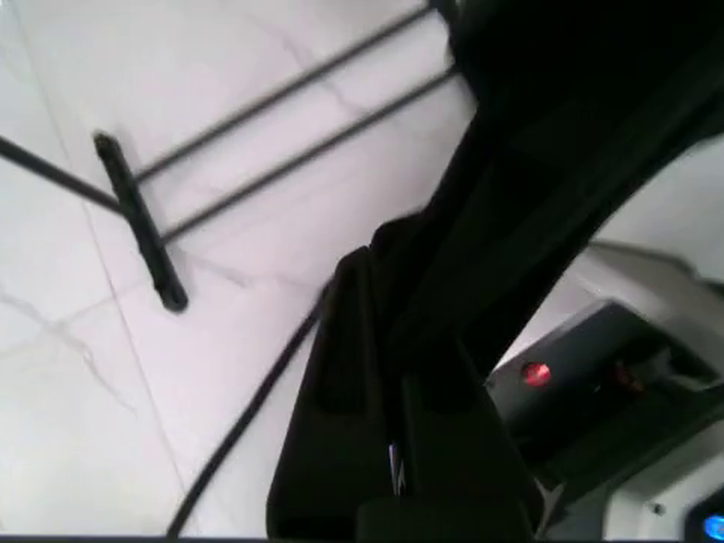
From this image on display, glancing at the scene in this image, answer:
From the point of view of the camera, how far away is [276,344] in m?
0.870

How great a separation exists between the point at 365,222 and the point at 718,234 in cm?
58.1

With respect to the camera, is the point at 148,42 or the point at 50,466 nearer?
the point at 50,466

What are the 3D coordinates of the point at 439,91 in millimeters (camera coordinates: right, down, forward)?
(145, -337, 923)

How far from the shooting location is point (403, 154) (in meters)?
0.909

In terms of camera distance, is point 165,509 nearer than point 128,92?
Yes

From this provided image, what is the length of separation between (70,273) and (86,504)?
436 mm

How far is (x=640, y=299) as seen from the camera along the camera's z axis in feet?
1.910

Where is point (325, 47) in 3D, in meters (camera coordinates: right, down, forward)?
(-0.073, -0.445, 0.967)

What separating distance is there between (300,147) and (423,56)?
11.41 inches

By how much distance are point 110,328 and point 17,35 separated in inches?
28.56

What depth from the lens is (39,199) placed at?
0.973 meters

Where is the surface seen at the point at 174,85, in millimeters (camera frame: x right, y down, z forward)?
(-388, -387, 989)

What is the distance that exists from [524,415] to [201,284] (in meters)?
0.606

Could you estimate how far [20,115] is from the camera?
3.335 feet

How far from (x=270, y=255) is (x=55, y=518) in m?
0.620

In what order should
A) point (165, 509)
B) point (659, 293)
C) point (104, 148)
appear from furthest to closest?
point (104, 148) > point (165, 509) > point (659, 293)

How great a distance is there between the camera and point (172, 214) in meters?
0.937

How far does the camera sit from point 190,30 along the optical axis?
3.307 ft

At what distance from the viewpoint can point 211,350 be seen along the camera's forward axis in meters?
0.879

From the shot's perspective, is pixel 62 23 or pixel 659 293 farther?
pixel 62 23

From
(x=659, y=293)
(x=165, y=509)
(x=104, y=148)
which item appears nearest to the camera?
(x=659, y=293)

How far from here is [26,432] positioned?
2.910 ft
